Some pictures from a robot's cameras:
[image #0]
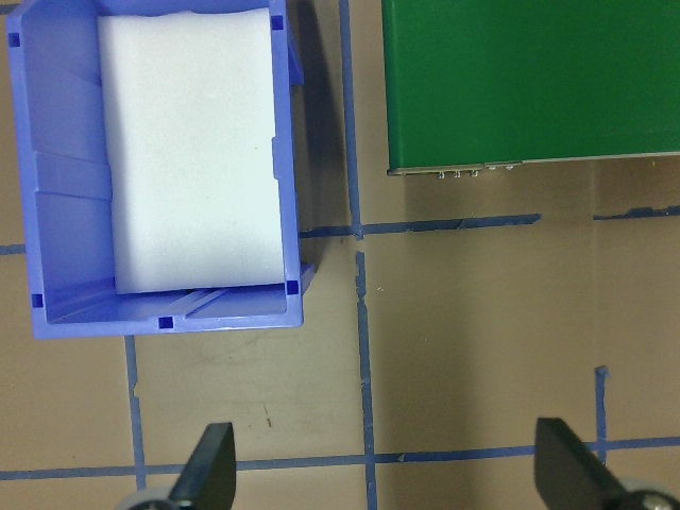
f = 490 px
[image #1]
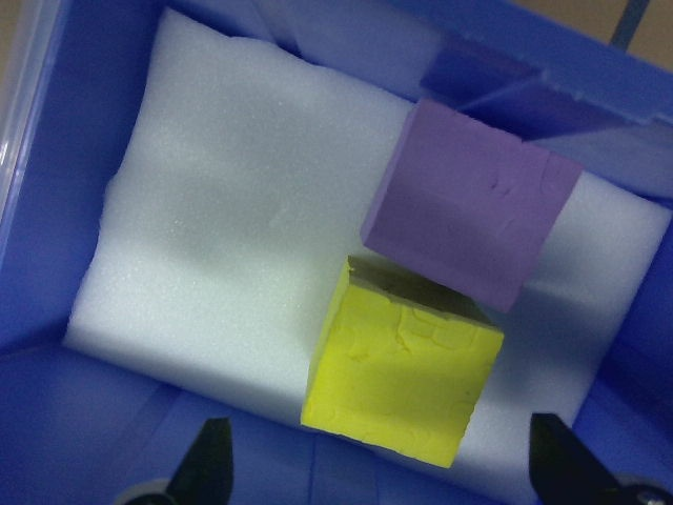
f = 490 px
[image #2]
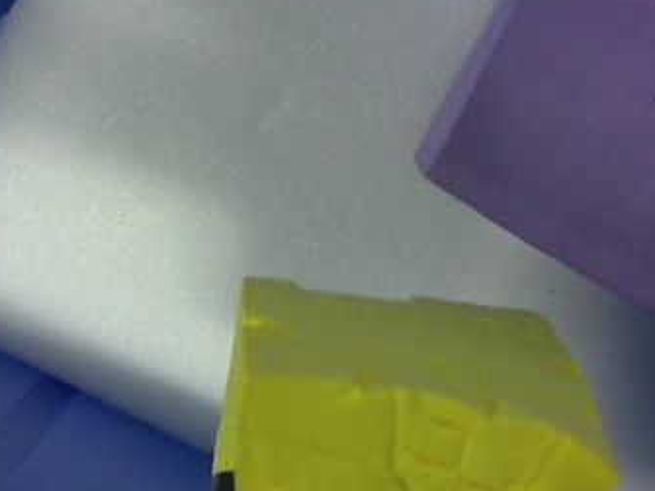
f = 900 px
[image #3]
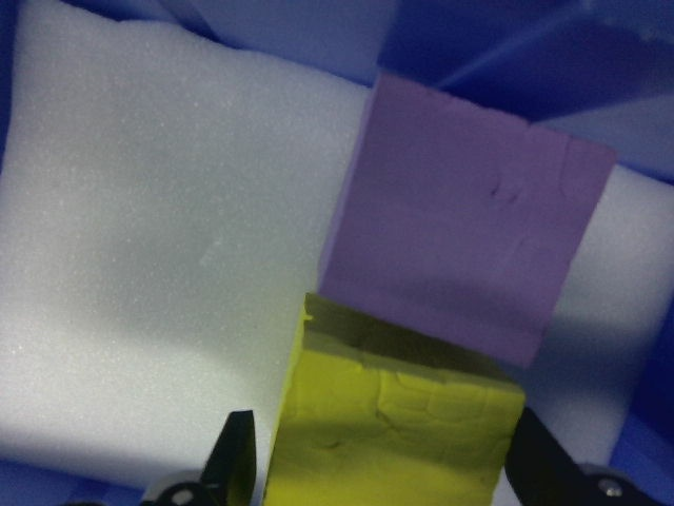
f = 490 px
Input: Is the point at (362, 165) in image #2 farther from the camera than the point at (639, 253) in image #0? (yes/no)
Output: no
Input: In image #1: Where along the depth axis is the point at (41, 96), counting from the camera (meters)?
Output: 0.187 m
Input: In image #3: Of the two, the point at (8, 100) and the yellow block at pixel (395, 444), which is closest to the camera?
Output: the yellow block at pixel (395, 444)
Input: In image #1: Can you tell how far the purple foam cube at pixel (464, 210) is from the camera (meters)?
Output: 0.169 m
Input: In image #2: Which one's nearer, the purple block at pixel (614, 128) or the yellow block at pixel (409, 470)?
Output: the yellow block
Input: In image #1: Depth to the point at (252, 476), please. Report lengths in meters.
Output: 0.207 m
